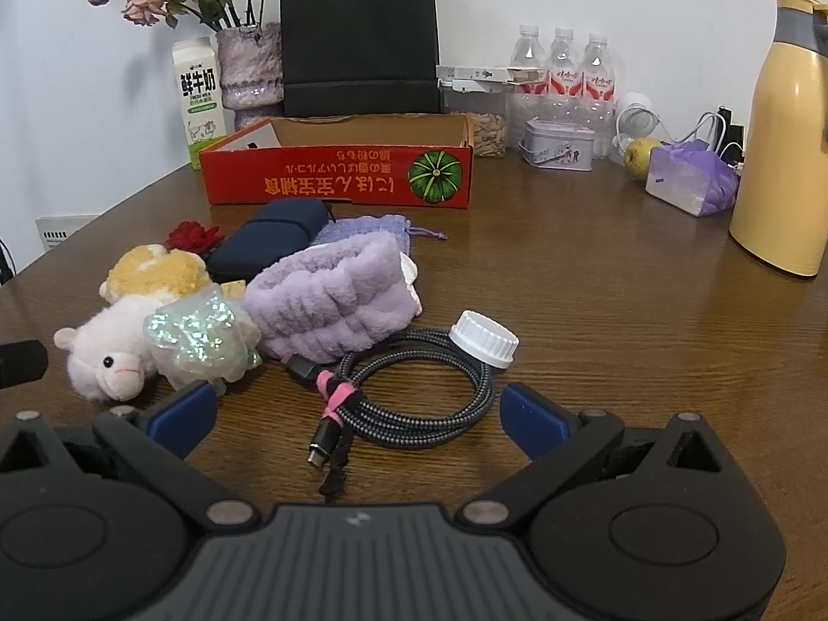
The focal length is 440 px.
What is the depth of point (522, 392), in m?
0.118
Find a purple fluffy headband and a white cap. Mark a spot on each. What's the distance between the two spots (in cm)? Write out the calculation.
Purple fluffy headband: pixel (328, 302), depth ≈ 23.1 cm
White cap: pixel (484, 339), depth ≈ 23.6 cm
Difference across the image ≈ 8.9 cm
Depth difference = 23.6 − 23.1 = 0.5 cm
Total distance = √(difference across the image² + depth difference²) = √(8.9² + 0.5²) = 8.9 cm
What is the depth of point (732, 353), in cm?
23.3
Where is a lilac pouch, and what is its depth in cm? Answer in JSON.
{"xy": [689, 175], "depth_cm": 43.9}
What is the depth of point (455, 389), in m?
0.241
